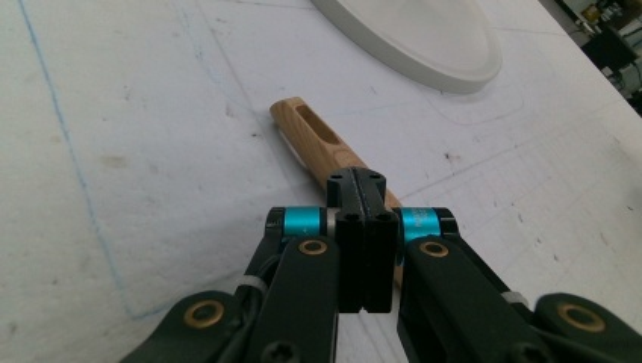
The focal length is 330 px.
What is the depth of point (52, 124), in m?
0.099
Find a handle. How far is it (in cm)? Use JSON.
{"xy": [315, 136], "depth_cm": 12.1}
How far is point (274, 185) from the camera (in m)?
0.127
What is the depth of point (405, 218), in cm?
8.1
